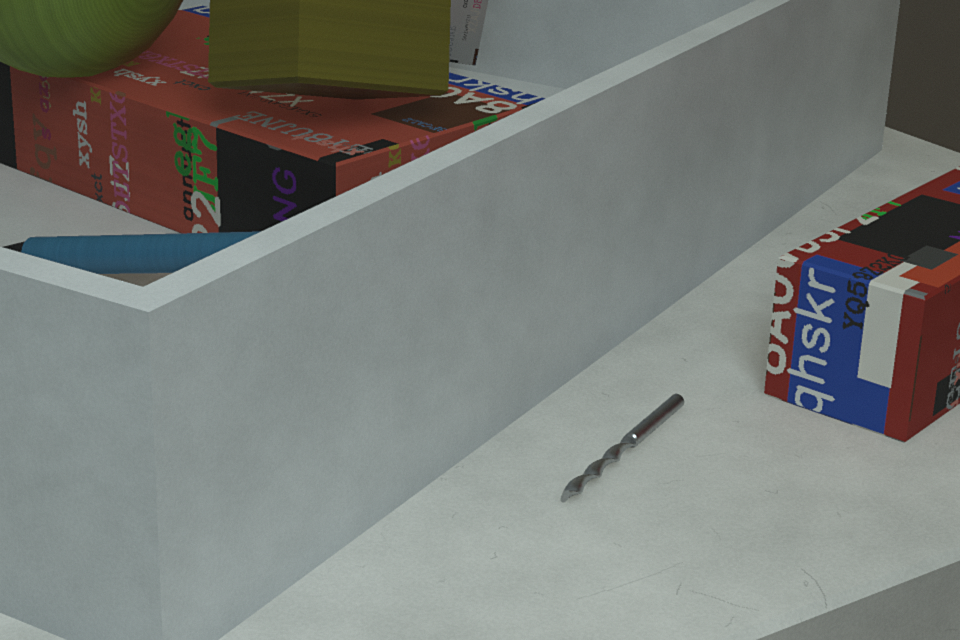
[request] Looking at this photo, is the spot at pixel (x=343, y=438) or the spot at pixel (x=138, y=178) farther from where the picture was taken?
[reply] the spot at pixel (x=138, y=178)
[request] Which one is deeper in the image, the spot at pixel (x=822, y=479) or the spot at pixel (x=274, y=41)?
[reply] the spot at pixel (x=274, y=41)
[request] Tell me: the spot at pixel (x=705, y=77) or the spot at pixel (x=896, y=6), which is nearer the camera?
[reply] the spot at pixel (x=705, y=77)
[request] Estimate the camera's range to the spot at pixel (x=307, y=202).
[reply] 50.9 cm
